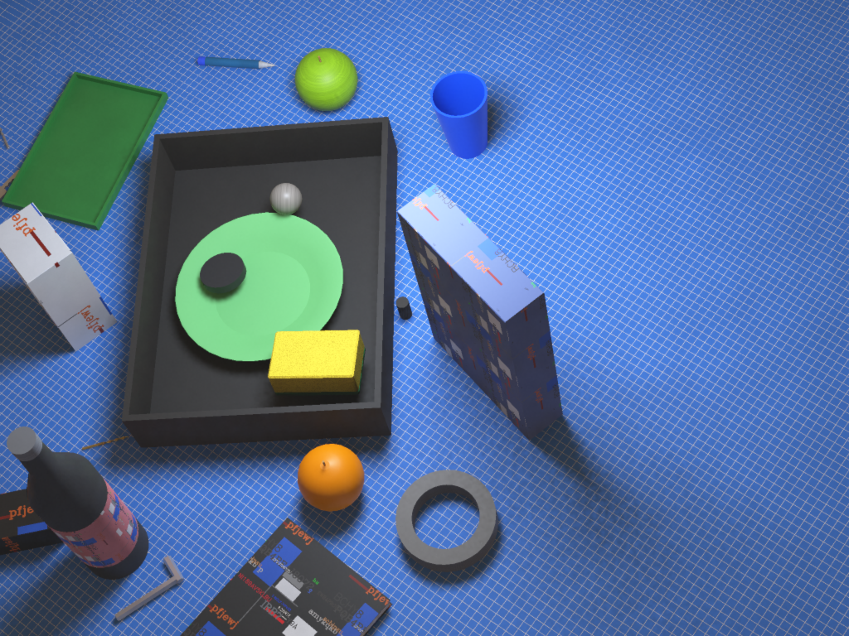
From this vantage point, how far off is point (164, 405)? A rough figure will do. ~1.9 metres
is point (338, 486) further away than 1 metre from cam yes
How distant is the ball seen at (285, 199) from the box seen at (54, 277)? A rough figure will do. ~0.3 metres
